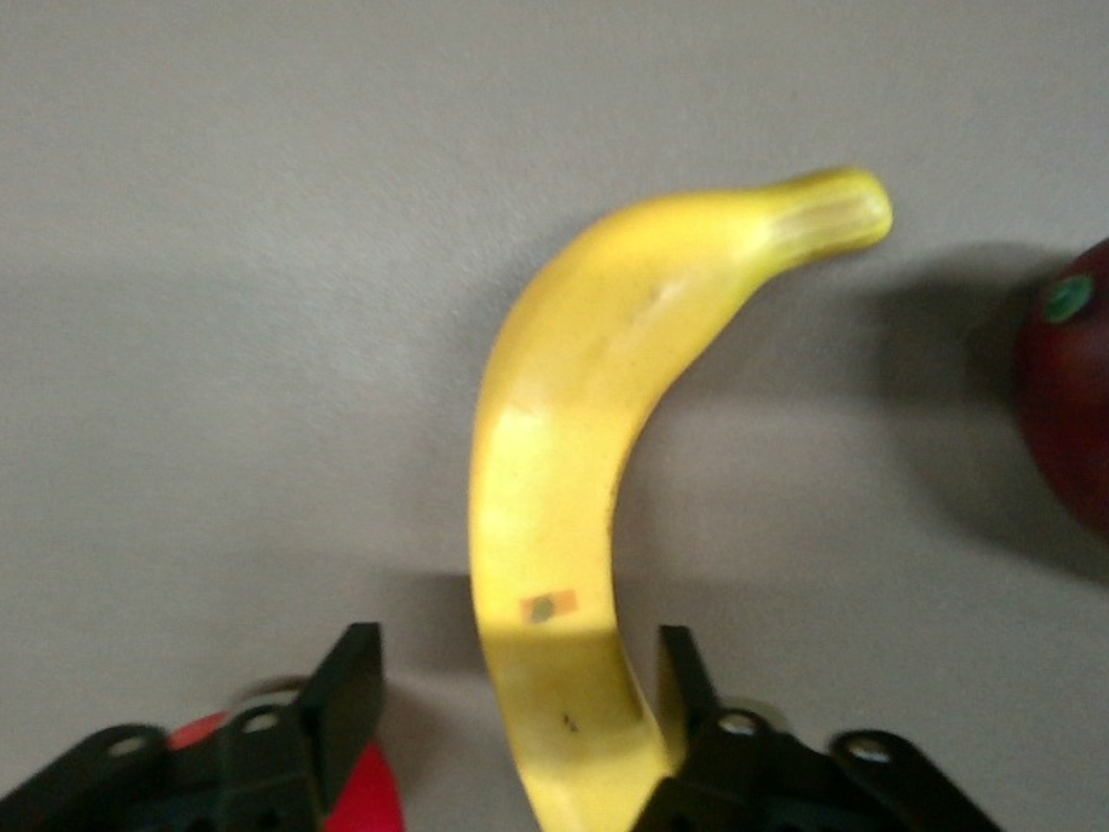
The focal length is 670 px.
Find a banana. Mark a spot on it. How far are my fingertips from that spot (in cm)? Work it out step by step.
Where the fingertips would meet: pixel (517, 677), depth ≈ 16.4 cm
Banana: pixel (642, 293), depth ≈ 13.4 cm
Forward = object depth - fingertip depth = 13.4 - 16.4 = -3.0 cm
Right of the fingertips ≈ 2.7 cm
Down from the fingertips ≈ -8.8 cm
Straight-line distance = √(forward² + right² + down²) = √((-3.0)² + 2.7² + (-8.8)²) = 9.7 cm
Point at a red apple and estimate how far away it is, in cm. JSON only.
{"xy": [1064, 333], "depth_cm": 12.4}
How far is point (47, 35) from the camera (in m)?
0.175
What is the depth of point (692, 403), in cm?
16.8
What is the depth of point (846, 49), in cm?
15.1
